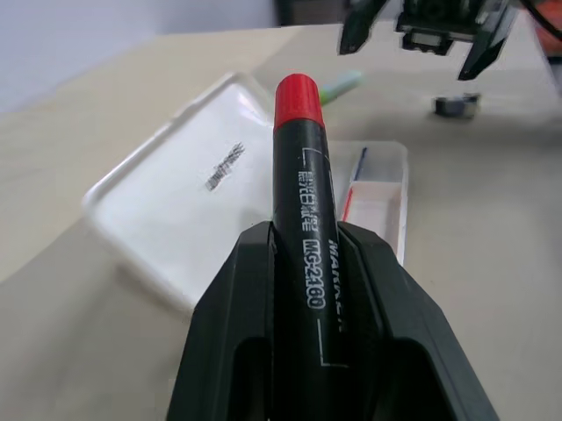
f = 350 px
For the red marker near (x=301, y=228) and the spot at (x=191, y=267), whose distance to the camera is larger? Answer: spot at (x=191, y=267)
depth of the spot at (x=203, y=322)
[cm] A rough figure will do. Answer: 6
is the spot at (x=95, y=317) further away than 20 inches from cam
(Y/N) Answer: N
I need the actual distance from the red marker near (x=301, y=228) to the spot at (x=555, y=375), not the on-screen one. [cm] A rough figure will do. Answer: 13
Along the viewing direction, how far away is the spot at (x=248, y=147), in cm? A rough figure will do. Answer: 24
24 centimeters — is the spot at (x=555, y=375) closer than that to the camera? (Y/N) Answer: Y
